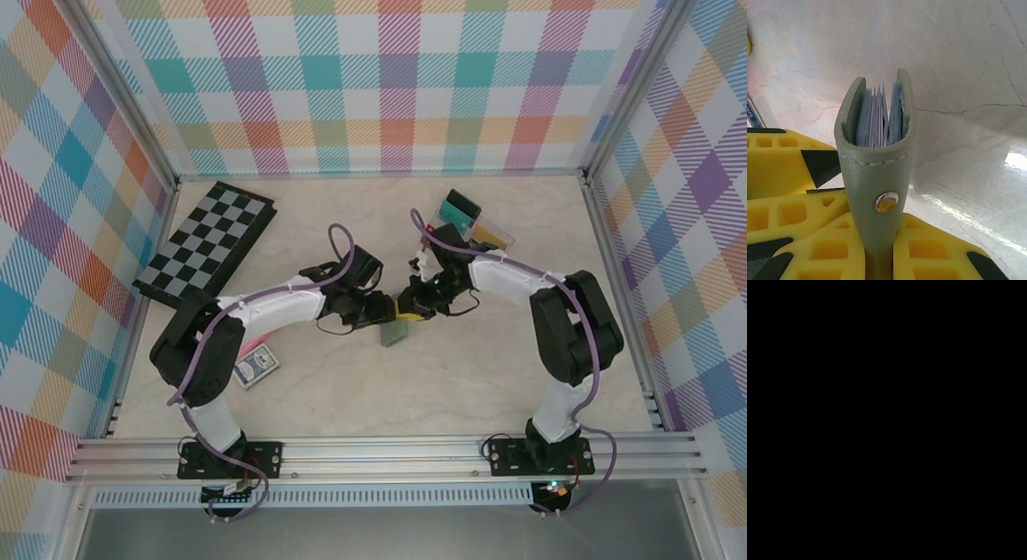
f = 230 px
the credit cards at column 876, row 119 depth: 7.9 cm
camera depth of the surface at column 1016, row 46: 9.2 cm
camera distance the surface at column 917, row 187 minus the surface at column 914, row 24: 4.5 cm
Euclidean distance the surface at column 974, row 252 to the credit cards at column 876, row 119: 4.9 cm
the surface at column 945, row 257 observed depth: 6.1 cm
